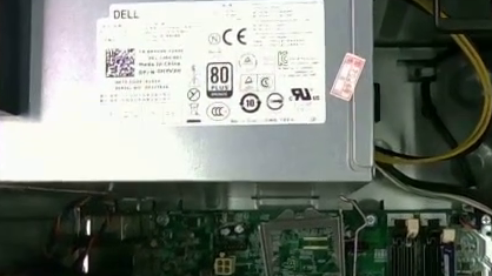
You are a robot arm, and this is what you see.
[INFO] the white label located at (211, 61) actual length (centimetres): 7.6
[INFO] camera depth of the white label located at (211, 61) (centimetres): 15.6
[INFO] the white label located at (211, 61) width (real) (centimetres): 4.2
